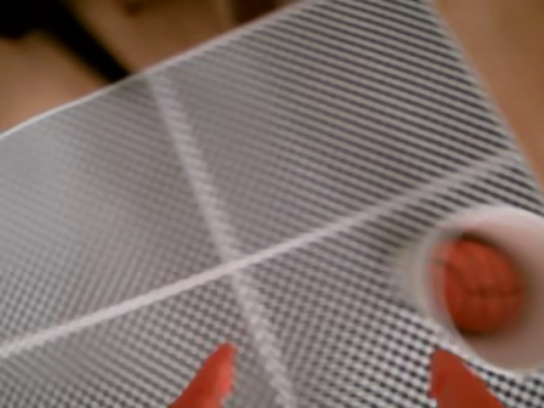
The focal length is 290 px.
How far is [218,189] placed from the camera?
0.867 feet

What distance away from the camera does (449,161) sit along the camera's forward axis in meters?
0.264

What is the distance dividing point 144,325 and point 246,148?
179 millimetres

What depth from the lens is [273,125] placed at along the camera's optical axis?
0.269m

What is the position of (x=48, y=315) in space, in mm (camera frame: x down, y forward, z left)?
(95, 260, 196)

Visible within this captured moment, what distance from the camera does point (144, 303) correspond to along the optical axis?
0.845ft

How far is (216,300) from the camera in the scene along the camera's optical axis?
25.8cm

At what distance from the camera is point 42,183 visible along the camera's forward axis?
0.268m

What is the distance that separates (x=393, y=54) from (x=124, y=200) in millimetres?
280

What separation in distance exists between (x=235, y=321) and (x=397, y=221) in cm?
16.7

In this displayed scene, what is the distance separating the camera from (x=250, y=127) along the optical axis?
269 millimetres

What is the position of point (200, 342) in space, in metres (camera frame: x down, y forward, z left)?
(0.116, 0.256, 0.060)

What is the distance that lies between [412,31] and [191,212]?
10.50 inches

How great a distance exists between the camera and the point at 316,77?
272mm
